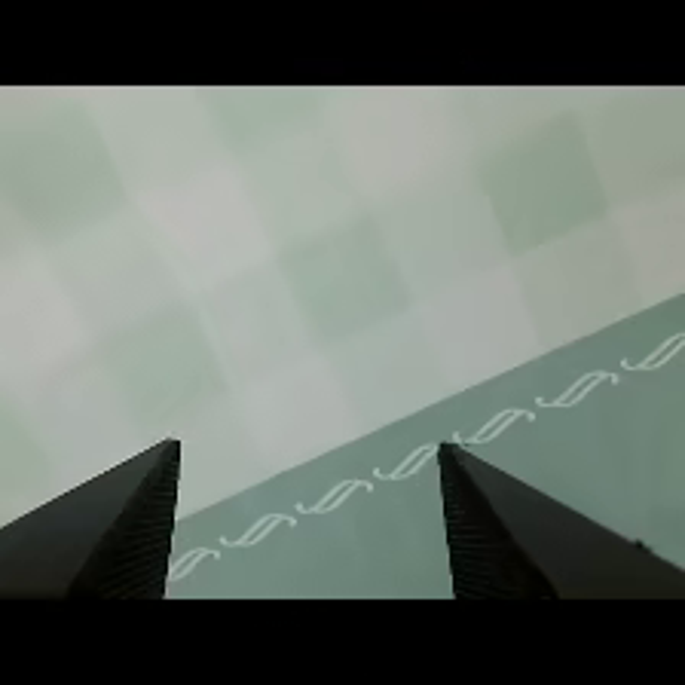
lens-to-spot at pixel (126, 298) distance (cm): 28.5
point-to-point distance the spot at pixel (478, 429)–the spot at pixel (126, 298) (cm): 14.9
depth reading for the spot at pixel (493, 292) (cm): 28.3
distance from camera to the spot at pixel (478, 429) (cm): 29.7
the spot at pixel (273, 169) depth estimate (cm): 27.2
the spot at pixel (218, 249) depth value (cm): 28.0
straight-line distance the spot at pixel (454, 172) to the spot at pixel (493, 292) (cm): 4.8
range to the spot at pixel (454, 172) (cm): 27.2
